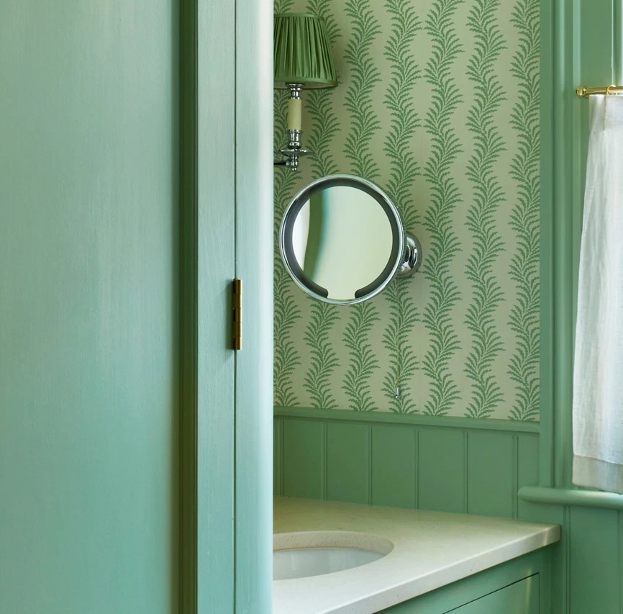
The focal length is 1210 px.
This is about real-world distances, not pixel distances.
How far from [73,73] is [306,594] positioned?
932mm

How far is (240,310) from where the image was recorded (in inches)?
47.2

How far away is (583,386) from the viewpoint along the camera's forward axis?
227 centimetres

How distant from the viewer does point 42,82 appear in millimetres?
1019

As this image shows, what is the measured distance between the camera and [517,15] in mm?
2392

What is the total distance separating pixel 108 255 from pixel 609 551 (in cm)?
150

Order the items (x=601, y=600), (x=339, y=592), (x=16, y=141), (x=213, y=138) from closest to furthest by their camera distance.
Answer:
(x=16, y=141), (x=213, y=138), (x=339, y=592), (x=601, y=600)

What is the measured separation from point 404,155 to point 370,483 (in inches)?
27.6

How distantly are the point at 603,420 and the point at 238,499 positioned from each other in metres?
1.22

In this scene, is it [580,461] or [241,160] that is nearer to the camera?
[241,160]

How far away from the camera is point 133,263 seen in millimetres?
1098

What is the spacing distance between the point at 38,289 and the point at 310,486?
1744mm

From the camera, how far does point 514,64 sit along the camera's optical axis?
2398 mm

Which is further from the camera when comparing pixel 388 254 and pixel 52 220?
pixel 388 254

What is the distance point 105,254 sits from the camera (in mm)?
1070

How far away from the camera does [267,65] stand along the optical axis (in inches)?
49.4

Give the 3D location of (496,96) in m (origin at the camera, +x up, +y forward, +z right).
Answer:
(0.42, 2.42, 0.37)

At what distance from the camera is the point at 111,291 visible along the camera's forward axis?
1.08 m

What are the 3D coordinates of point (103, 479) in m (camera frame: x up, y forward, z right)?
(-0.15, 1.07, -0.18)

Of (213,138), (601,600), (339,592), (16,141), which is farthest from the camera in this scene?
(601,600)

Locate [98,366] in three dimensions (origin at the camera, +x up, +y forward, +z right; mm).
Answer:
(-52, 1065, -182)

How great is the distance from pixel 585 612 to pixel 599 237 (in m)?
0.73
